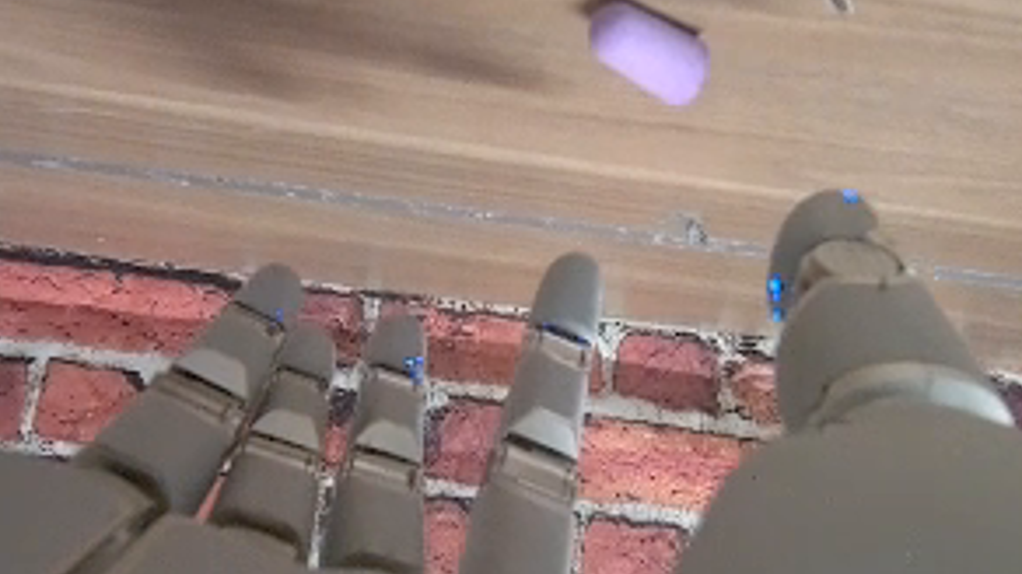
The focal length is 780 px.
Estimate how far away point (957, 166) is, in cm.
21.9
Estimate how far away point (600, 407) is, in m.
0.593
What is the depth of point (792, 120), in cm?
20.0
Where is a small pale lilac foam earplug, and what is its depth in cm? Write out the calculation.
Pixel: (645, 43)
Opposite edges: (588, 22), (700, 79)
Size in the image = √((700 - 588)² + (79 - 22)²) = 126 px
Actual size ≈ 2.5 cm
Distance from the camera = focal length · actual size / size in the image = 780 · 2.5 / 126 = 15.5 cm
